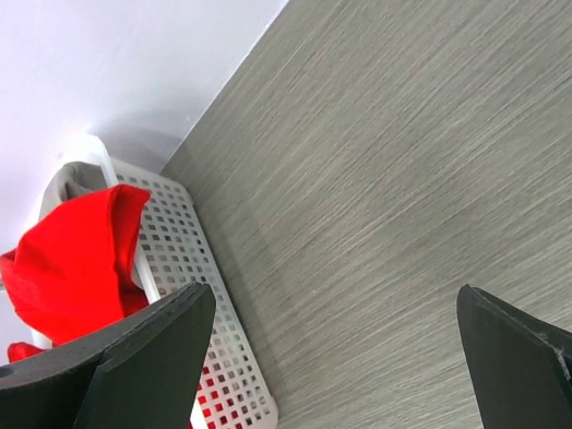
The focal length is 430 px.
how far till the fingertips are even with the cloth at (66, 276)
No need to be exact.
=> 10 cm
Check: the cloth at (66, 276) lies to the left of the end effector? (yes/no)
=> yes
